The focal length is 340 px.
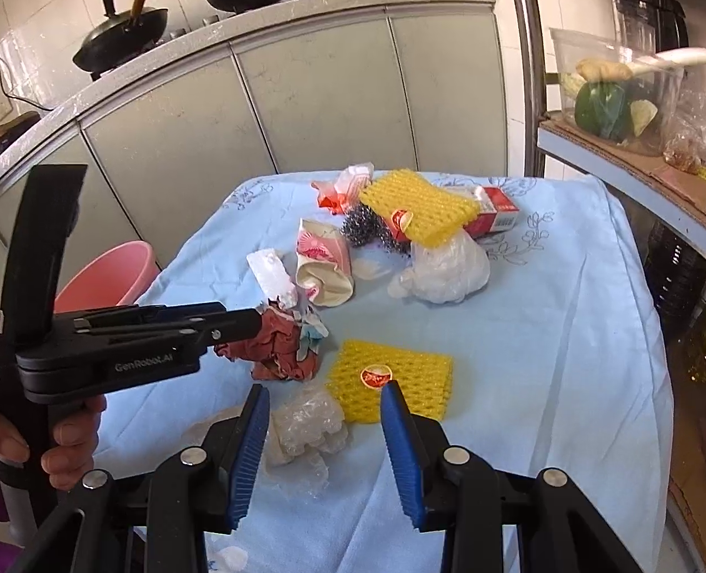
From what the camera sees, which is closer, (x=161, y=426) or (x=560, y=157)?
(x=161, y=426)

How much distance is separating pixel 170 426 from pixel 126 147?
70.3 cm

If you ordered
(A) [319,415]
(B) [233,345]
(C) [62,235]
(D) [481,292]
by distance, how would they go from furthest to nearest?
(D) [481,292]
(B) [233,345]
(A) [319,415]
(C) [62,235]

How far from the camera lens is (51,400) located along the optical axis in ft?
0.30

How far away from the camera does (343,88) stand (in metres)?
0.75

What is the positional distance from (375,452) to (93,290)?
1.772ft

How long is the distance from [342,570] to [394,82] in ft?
3.13

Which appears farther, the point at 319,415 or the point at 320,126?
the point at 320,126

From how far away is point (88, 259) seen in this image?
718 mm

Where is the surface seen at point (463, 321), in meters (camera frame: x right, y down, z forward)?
(0.084, 0.026, 0.249)

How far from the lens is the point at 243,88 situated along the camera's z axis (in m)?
0.66

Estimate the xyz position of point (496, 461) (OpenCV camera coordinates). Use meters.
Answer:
(0.085, 0.098, 0.166)

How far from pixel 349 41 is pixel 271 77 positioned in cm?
21.3

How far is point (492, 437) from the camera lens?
0.18m

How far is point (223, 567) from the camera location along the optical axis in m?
0.14

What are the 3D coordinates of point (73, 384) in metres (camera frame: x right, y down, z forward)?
(-0.111, 0.038, 0.099)

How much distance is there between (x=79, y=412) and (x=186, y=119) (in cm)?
73.2

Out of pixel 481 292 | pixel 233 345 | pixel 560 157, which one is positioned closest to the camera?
pixel 233 345

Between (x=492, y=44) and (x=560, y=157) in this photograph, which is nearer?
(x=560, y=157)

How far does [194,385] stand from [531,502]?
25.8cm

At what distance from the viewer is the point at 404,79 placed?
788mm

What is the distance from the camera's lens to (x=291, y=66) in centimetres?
67.2

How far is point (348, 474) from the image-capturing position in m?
0.18
